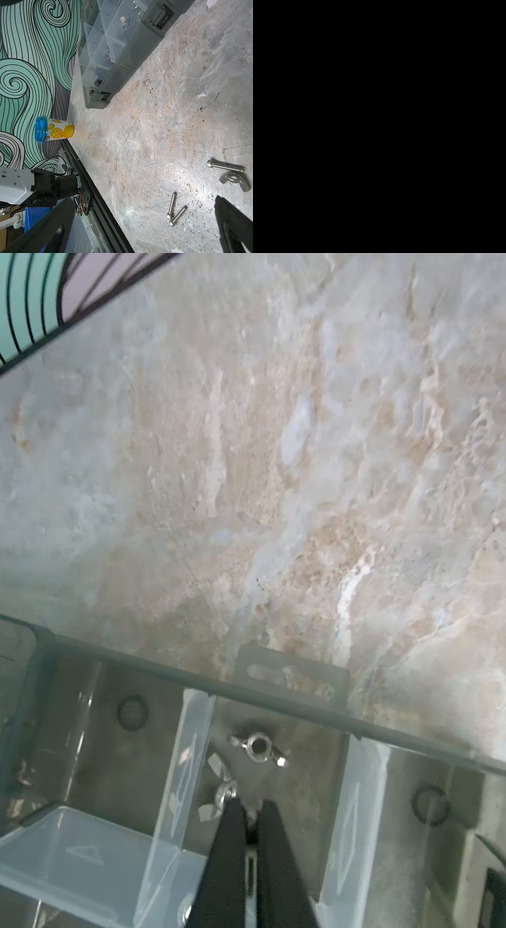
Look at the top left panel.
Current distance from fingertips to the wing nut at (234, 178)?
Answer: 0.115 m
